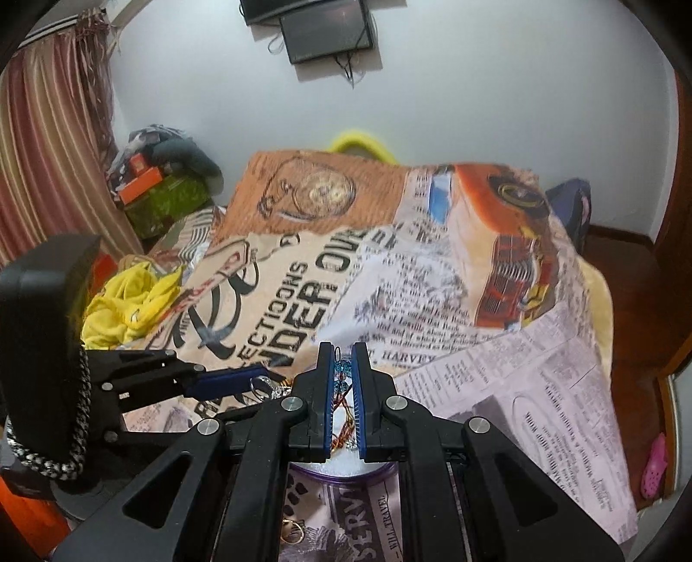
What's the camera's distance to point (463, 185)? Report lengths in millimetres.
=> roughly 517 mm
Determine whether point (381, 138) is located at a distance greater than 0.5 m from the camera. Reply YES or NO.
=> YES
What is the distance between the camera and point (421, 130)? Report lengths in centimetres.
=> roughly 107 cm
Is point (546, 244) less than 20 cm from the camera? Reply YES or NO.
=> NO
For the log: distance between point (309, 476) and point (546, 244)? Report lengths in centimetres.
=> roughly 47 cm
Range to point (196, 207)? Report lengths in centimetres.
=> roughly 151 cm
